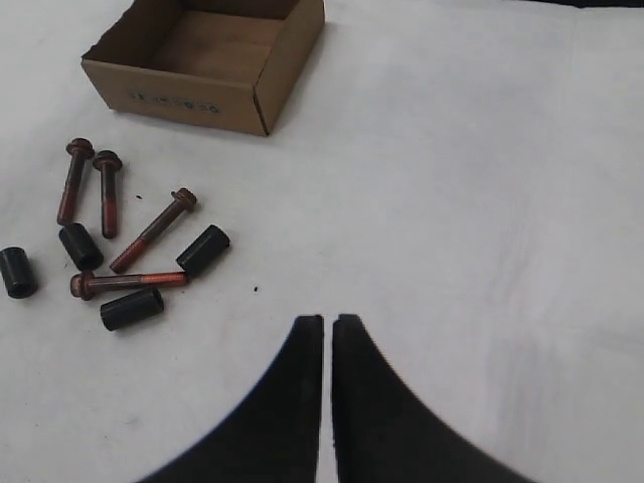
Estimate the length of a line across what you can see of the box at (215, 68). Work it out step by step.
Actual size: about 17.0 cm
Edges: (84, 68), (302, 68)
Size in pixels = 302 - 84 = 218 px
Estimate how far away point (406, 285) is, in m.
0.30
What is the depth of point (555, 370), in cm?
26.8
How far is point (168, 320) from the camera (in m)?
0.31
